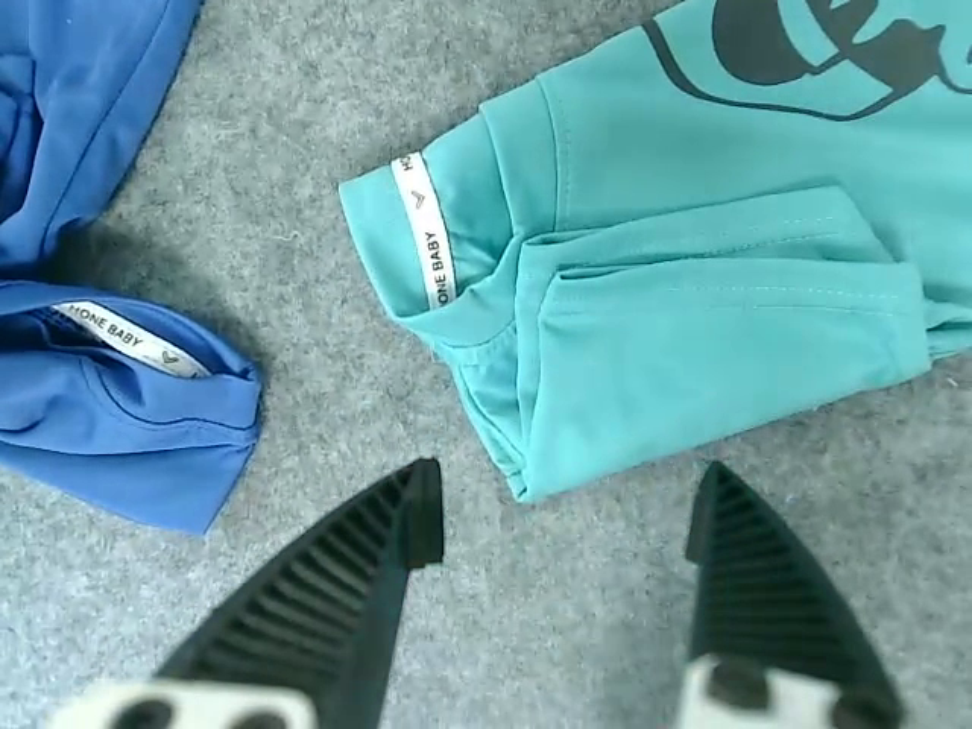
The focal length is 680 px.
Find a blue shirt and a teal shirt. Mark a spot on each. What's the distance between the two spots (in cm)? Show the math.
Blue shirt: at (114, 418), depth ~ 22.1 cm
Teal shirt: at (699, 290), depth ~ 21.3 cm
Difference across the image ~ 18.9 cm
Depth difference = 22.1 - 21.3 = 0.8 cm
Distance = sqrt(difference across the image**2 + depth difference**2) = sqrt(18.9**2 + 0.8**2) = 18.9 cm
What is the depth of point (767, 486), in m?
0.24
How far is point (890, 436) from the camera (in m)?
0.24
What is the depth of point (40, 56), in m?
0.23
